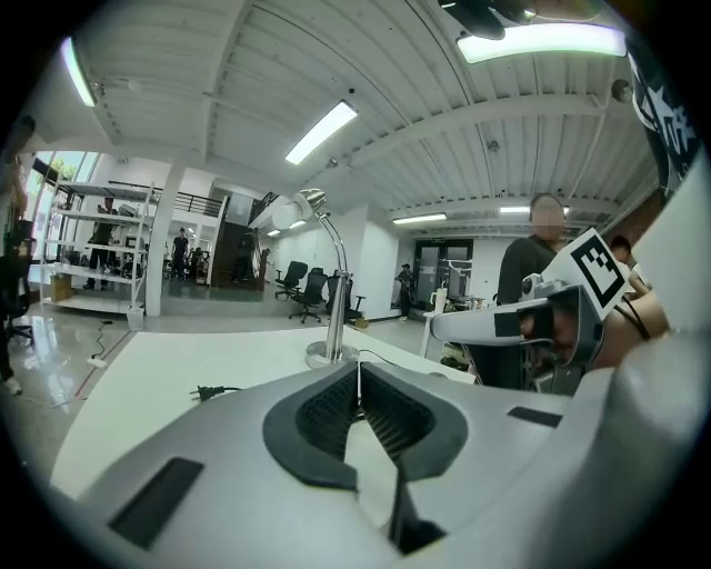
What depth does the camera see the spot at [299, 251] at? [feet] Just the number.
16

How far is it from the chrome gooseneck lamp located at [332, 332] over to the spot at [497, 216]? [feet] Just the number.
14

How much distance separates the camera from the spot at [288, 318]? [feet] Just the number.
11

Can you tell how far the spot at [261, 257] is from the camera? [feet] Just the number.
15

